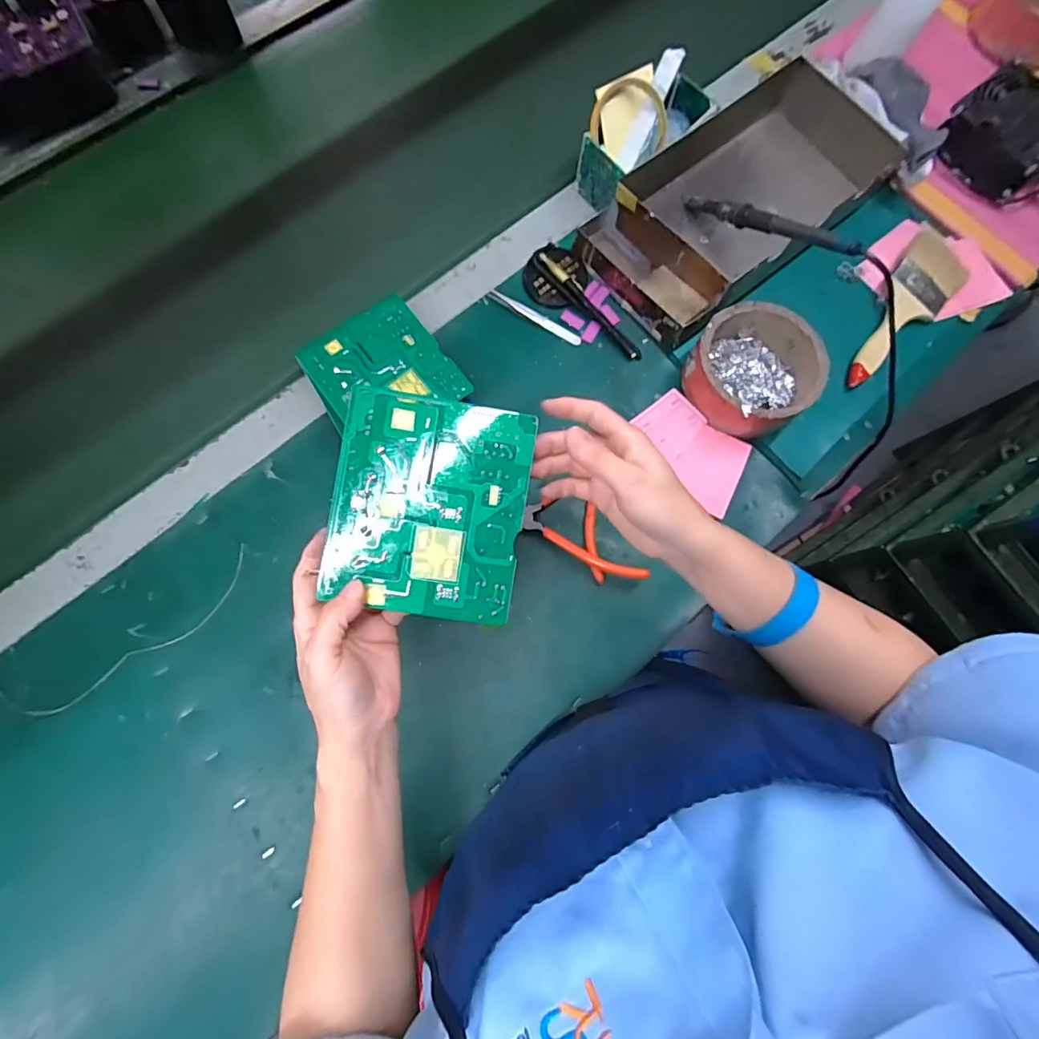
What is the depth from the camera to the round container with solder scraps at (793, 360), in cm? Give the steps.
Opposite edges: (705, 419), (810, 324)
Real size parallel to the image plane ~ 14.1 cm
Size in pixels = sqrt((810 - 705)**2 + (419 - 324)**2) = 142 px
Focal length ~ 500 px
Distance = focal length * real size / size in pixels = 500 * 14.1 / 142 = 49.6 cm
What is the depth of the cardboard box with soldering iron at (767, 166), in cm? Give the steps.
Opposite edges: (618, 296), (855, 103)
Real size parallel to the image plane ~ 33.2 cm
Size in pixels = sqrt((855 - 618)**2 + (296 - 103)**2) = 306 px
Distance = focal length * real size / size in pixels = 500 * 33.2 / 306 = 54.2 cm
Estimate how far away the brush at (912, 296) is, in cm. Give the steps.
Opposite edges: (961, 260), (845, 383)
Real size parallel to the image plane ~ 18.3 cm
Size in pixels = sqrt((961 - 845)**2 + (383 - 260)**2) = 169 px
Distance = focal length * real size / size in pixels = 500 * 18.3 / 169 = 54.1 cm
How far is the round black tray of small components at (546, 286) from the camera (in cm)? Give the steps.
Opposite edges: (571, 254), (533, 302)
Real size parallel to the image plane ~ 6.7 cm
Size in pixels = sqrt((571 - 533)**2 + (302 - 254)**2) = 61 px
Distance = focal length * real size / size in pixels = 500 * 6.7 / 61 = 54.9 cm
